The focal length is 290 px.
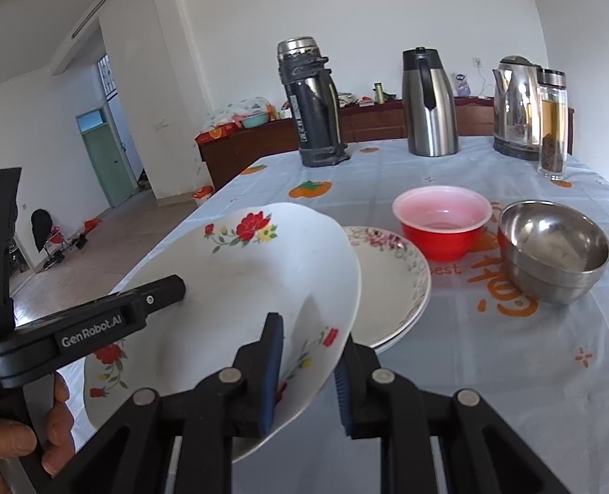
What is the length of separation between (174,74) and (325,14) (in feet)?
6.120

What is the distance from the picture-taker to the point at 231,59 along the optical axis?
2.452 m

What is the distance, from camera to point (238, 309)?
6.25 inches

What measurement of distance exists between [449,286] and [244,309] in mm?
201

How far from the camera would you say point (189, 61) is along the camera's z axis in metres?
2.502

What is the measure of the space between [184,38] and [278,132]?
175.7 centimetres

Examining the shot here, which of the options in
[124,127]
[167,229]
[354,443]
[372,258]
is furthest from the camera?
[124,127]

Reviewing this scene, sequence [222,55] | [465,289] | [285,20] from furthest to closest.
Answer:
[222,55] → [285,20] → [465,289]

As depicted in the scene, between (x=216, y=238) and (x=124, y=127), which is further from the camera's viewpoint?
(x=124, y=127)

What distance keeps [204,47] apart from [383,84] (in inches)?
77.83

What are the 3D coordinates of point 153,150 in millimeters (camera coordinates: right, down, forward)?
(-2101, -1357, 3379)

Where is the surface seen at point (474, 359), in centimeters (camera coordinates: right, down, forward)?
(13.2, 8.7, 17.8)

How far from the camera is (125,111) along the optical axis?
3134 millimetres

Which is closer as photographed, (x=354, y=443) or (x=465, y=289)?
(x=354, y=443)

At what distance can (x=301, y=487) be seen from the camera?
0.433 ft

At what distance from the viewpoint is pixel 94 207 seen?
4.512 meters

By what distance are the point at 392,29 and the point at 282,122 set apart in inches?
53.33

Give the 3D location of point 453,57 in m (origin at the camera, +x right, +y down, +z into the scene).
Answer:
(1.313, -1.677, 1.828)

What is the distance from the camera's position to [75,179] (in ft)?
13.016

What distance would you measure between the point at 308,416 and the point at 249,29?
314.0 centimetres

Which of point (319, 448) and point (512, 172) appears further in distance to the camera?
point (512, 172)

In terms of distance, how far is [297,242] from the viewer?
0.163 meters

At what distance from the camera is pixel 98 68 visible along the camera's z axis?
3908 mm
